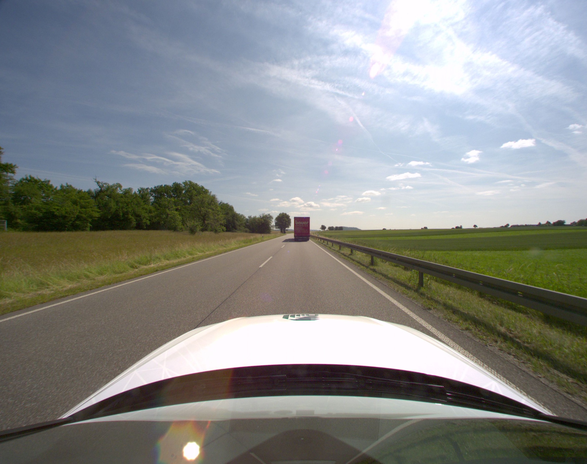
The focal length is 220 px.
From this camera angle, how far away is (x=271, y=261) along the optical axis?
37.7 ft

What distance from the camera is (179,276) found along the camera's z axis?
312 inches

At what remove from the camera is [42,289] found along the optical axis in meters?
6.84

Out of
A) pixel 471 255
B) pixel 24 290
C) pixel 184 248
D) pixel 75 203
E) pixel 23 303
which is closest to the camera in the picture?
pixel 23 303

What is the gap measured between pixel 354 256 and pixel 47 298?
11950 mm

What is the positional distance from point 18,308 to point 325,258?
10.9m

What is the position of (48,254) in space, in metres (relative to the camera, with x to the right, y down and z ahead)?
(-17.16, 1.64, 15.11)

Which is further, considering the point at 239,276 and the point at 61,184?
the point at 61,184

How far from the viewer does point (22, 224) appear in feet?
181

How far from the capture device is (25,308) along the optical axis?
4763 millimetres

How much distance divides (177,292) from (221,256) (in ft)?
28.4

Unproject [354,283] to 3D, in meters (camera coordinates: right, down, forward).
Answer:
(1.69, 1.54, 6.50)

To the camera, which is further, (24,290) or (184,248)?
(184,248)

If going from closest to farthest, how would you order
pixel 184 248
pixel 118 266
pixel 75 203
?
1. pixel 118 266
2. pixel 184 248
3. pixel 75 203

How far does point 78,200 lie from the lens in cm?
5036

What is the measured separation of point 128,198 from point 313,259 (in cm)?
7922

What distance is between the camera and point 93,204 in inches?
2393

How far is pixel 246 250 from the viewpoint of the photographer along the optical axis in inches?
725

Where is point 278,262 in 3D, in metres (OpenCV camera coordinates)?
(-0.94, 1.58, 10.97)

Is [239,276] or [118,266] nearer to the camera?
[239,276]

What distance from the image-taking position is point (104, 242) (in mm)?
23074

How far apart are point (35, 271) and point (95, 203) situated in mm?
72033

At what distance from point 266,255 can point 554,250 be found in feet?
152
